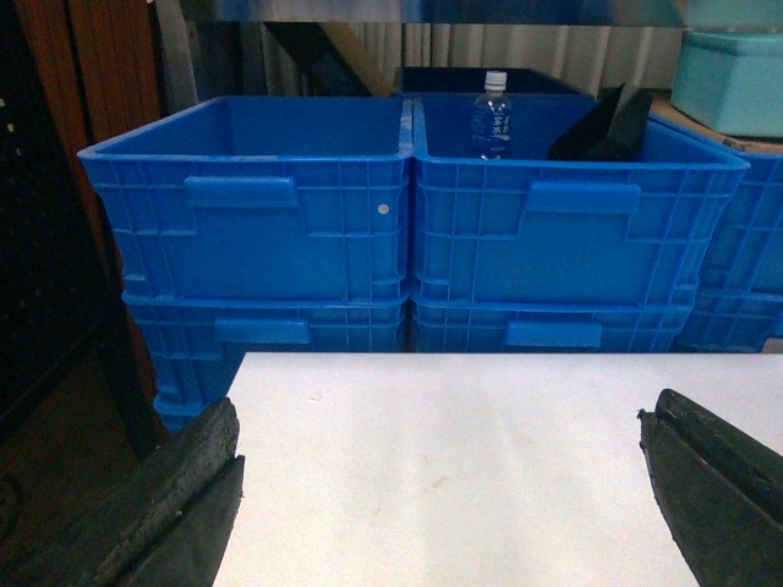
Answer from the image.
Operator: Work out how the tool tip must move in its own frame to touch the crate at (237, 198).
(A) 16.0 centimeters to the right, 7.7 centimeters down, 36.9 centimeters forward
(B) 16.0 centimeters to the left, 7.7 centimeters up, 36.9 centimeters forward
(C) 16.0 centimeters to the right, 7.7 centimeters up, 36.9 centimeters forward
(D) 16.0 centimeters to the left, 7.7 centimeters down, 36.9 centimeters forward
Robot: (D) 16.0 centimeters to the left, 7.7 centimeters down, 36.9 centimeters forward
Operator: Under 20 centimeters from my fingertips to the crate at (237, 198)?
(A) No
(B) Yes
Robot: (A) No
